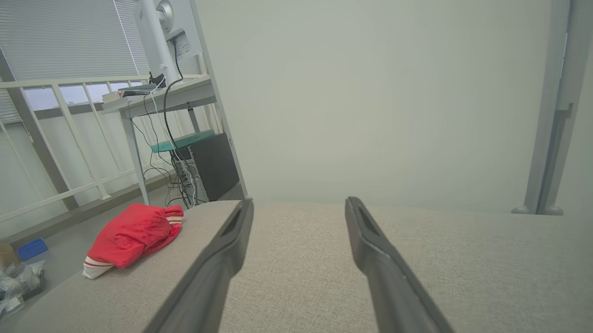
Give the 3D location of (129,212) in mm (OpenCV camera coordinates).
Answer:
(-347, 58, 473)

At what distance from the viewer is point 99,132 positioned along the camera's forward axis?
208.0 cm

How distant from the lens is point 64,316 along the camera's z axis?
0.34 metres

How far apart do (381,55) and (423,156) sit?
0.964ft

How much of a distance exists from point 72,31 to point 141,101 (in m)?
1.54

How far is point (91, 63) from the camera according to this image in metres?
1.97

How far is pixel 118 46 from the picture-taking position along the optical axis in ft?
7.04

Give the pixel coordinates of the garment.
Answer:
[132, 233]

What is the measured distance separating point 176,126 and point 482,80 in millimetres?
3034

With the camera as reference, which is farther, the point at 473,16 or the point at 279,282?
the point at 473,16

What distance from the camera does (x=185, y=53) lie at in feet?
3.70

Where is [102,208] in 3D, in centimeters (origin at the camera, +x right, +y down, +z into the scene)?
(-176.2, 22.0, 205.4)

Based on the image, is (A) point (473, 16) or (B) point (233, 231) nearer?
(B) point (233, 231)

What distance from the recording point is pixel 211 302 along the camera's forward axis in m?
0.07

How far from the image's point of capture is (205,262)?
0.07m

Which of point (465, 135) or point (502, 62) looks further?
point (465, 135)

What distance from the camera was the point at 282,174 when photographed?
0.90 meters

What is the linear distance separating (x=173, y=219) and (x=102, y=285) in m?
0.17
